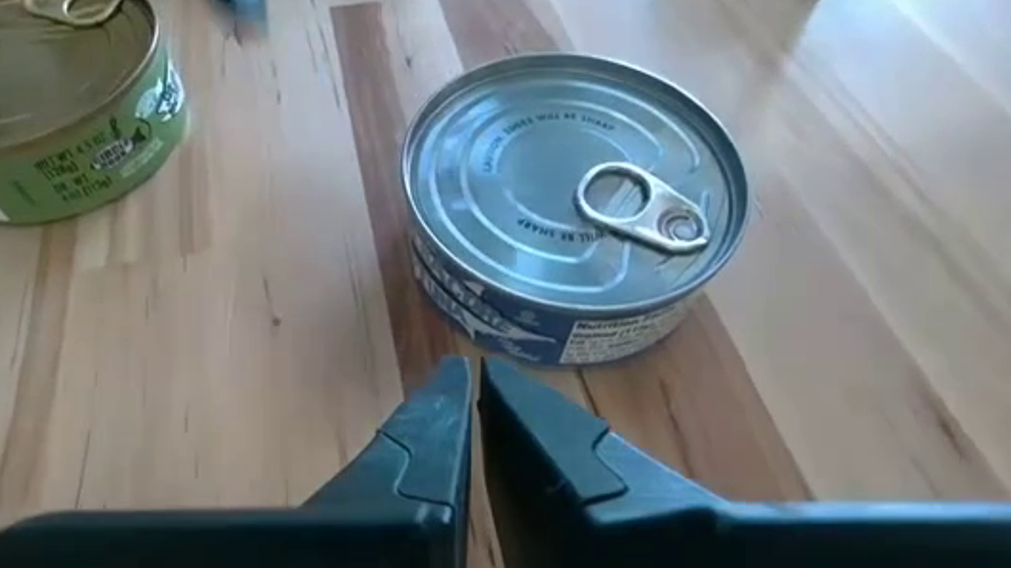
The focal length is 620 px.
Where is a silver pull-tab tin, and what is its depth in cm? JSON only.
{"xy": [666, 225], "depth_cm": 14.4}
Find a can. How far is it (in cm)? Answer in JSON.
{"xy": [18, 90], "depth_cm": 17.5}
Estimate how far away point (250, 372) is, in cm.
15.9
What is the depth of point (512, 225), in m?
0.14
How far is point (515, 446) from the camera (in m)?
0.08
